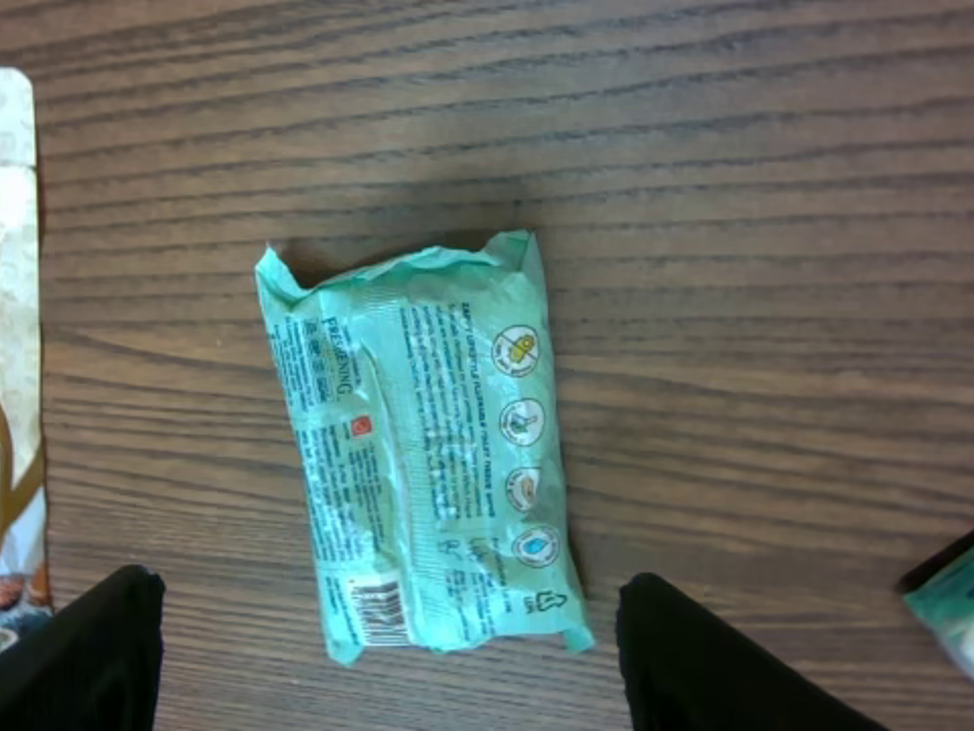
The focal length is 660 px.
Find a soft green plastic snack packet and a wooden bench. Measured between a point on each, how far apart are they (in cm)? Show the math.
Soft green plastic snack packet: at (423, 435), depth ~ 16.7 cm
Wooden bench: at (778, 204), depth ~ 17.1 cm
Difference across the image ~ 11.1 cm
Depth difference = 17.1 - 16.7 = 0.4 cm
Distance = sqrt(difference across the image**2 + depth difference**2) = sqrt(11.1**2 + 0.4**2) = 11.1 cm
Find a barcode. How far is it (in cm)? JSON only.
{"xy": [374, 602], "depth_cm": 18.4}
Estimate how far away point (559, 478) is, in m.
0.171
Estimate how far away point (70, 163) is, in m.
0.192
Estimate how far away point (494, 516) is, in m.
0.172
